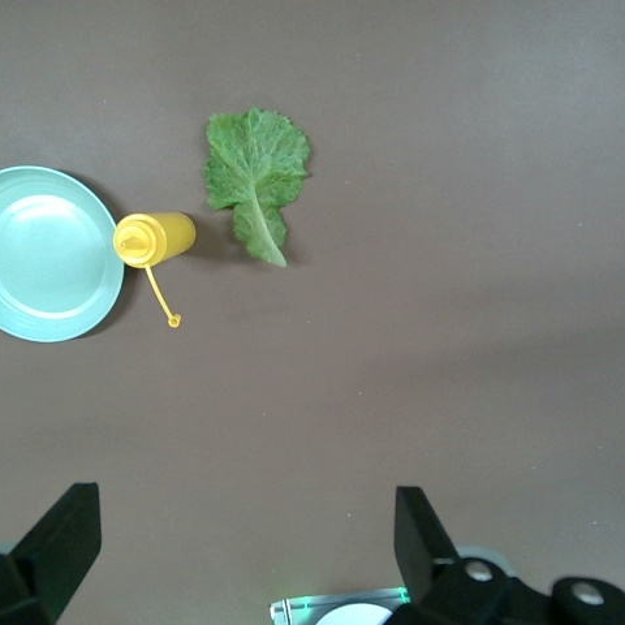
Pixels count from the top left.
Starting above the leaf, does the gripper need to move right in the image to reach the yellow squeeze bottle @ (147, 240)?
no
Viewing the camera frame through a mirror by mistake, on which side of the gripper would the yellow squeeze bottle @ (147, 240) seem to be, left or right?
right
